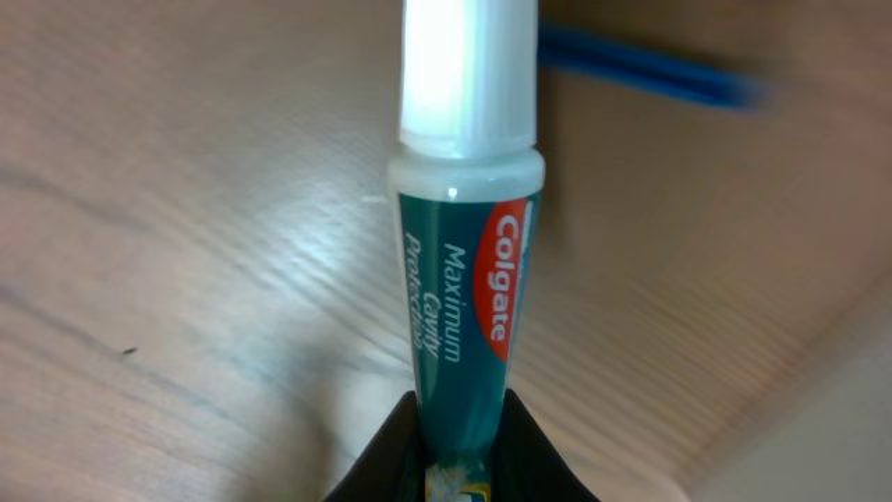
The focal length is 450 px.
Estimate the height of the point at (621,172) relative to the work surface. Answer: 0.0cm.
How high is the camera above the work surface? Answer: 18.1cm.
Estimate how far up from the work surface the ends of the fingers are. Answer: 10.4cm.
